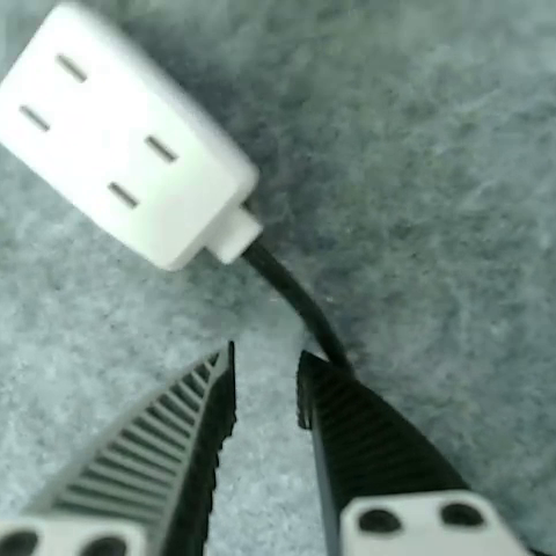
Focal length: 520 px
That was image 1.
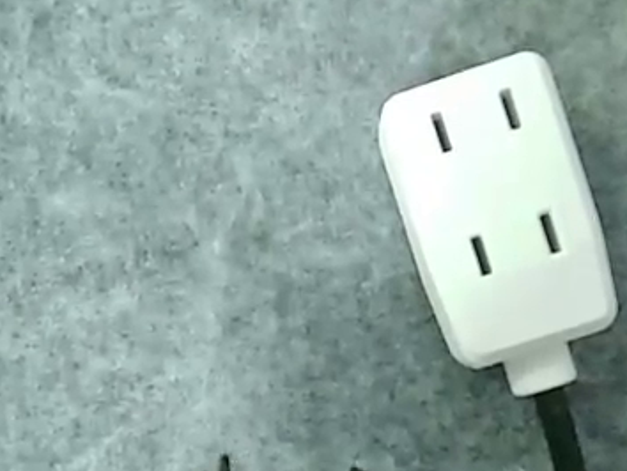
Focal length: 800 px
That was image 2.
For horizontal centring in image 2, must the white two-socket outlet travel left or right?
Left.
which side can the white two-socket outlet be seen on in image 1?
Left.
